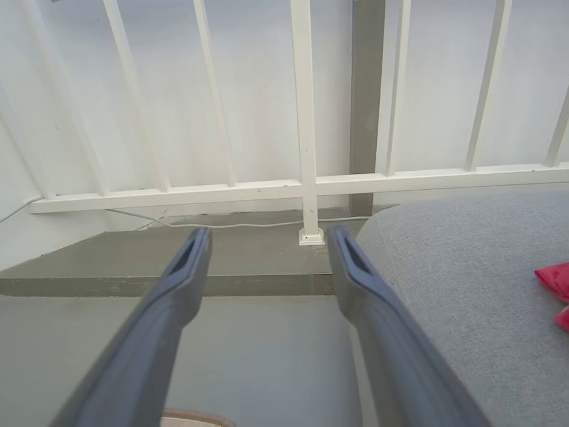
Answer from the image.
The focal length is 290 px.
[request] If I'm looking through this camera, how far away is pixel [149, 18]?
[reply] 77.5 centimeters
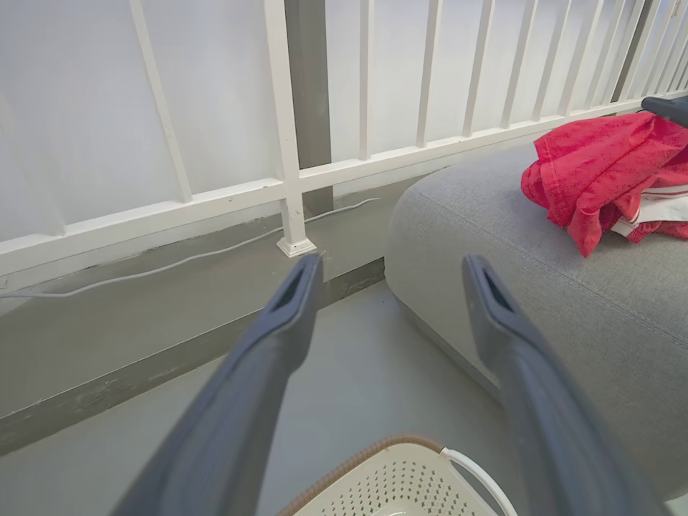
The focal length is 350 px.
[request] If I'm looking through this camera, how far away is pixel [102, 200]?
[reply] 79.7 centimeters
